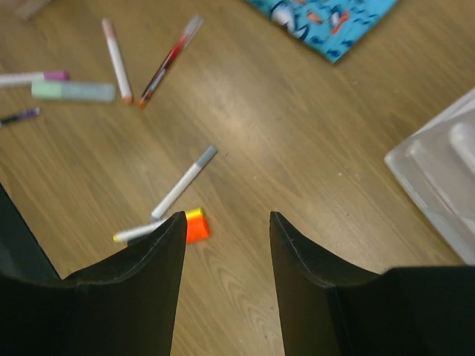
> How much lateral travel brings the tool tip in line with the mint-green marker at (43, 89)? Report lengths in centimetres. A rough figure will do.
Looks like 26 cm to the left.
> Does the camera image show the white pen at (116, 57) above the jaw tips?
Yes.
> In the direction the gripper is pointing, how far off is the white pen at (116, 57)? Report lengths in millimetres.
It's 301 mm.
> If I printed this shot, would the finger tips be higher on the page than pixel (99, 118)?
No.
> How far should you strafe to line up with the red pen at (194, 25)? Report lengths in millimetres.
Looks like 52 mm to the left.
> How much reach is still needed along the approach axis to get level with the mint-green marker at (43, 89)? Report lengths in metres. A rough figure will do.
Roughly 0.27 m ahead of the tips.
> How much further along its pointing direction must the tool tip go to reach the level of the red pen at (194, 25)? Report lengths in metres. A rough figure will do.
Close to 0.32 m.
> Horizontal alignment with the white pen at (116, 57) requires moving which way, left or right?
For the white pen at (116, 57), it's left.
